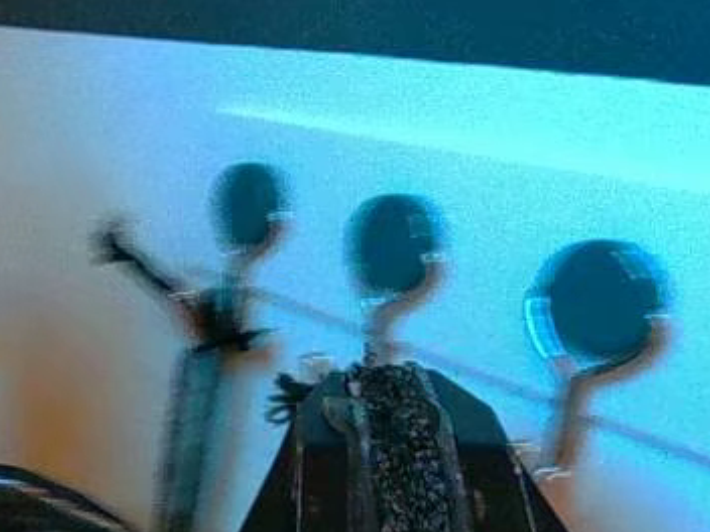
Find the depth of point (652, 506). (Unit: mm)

130 mm

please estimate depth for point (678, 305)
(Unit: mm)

133 mm

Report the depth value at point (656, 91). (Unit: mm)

142 mm

